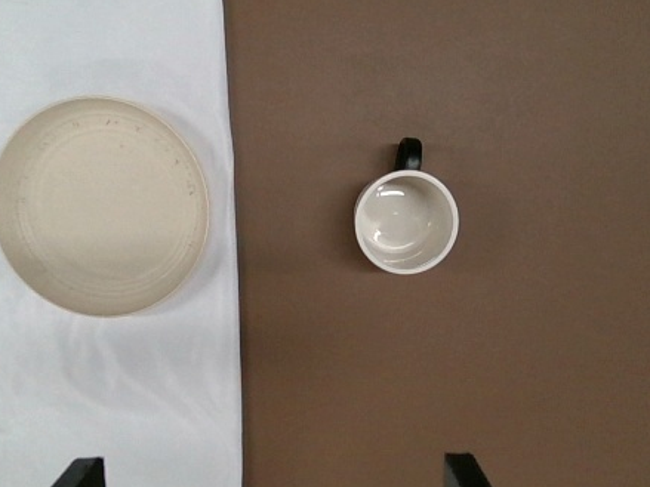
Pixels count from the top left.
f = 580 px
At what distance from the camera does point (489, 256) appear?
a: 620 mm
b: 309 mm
a
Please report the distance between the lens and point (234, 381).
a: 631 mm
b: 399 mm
a
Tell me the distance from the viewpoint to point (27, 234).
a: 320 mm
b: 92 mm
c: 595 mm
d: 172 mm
c
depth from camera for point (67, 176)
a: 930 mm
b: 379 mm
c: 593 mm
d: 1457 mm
c
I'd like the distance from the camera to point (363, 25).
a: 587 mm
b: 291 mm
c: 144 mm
a
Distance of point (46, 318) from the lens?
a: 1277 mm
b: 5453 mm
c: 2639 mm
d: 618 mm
d
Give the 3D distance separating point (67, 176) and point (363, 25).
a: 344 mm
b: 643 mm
a
